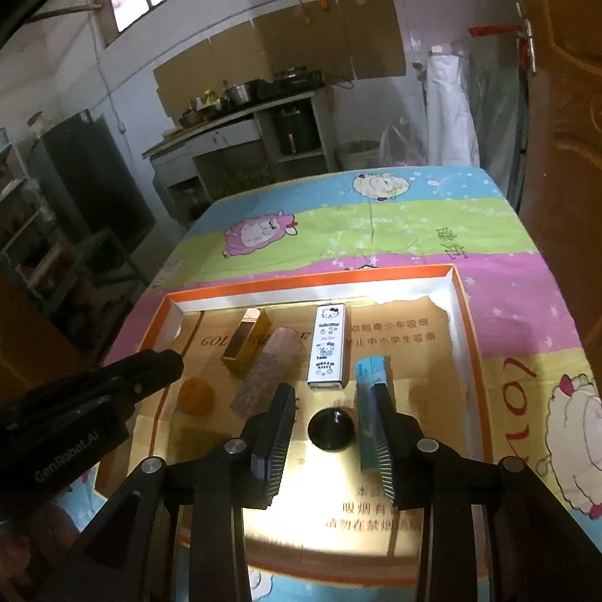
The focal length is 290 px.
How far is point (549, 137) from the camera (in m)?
0.51
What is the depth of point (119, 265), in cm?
180.0
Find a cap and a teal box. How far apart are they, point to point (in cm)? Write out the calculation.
Cap: at (331, 429), depth ≈ 17.4 cm
Teal box: at (371, 371), depth ≈ 19.5 cm
Gap in the image plane ≈ 4.4 cm
Depth gap = 19.5 - 17.4 = 2.1 cm
Total distance = √(gap in the image plane² + depth gap²) = √(4.4² + 2.1²) = 4.9 cm
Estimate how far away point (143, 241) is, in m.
2.20
